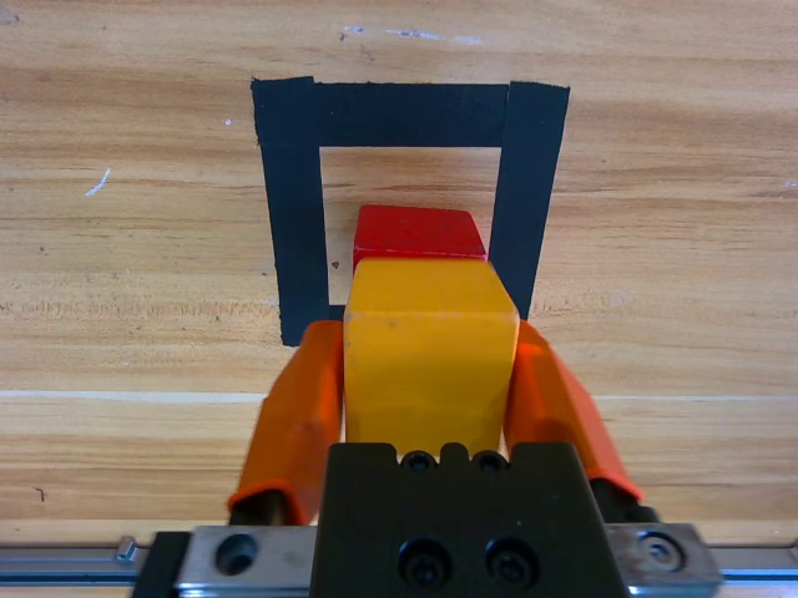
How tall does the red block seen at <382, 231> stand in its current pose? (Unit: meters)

0.044

